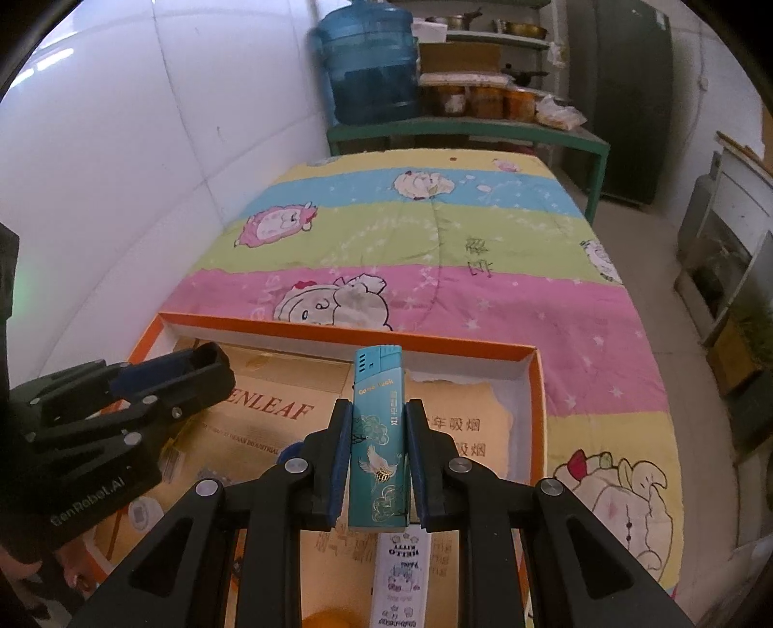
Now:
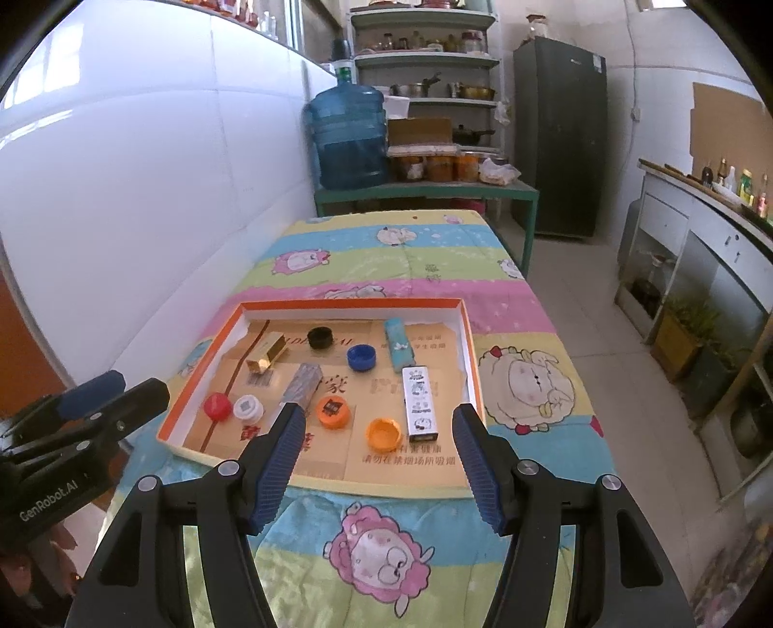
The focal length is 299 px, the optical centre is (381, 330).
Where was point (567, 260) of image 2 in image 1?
[624, 228]
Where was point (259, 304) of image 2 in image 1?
[183, 317]
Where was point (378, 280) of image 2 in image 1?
[381, 267]
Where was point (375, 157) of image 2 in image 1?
[404, 87]
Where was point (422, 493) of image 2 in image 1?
out of view
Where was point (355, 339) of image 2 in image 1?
[311, 408]
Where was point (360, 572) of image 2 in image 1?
out of view
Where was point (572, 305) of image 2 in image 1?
[629, 284]
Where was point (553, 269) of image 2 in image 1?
[610, 236]
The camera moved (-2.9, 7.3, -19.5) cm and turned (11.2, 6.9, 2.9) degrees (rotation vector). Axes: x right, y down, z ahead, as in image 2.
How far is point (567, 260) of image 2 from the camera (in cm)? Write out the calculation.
Match in image 1: (624, 228)
Lens distortion: too large to triangulate
Depth ≈ 156.6 cm
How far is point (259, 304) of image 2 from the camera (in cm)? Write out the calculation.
Match in image 1: (183, 317)
Lens distortion: too large to triangulate
Depth ≈ 38.3 cm
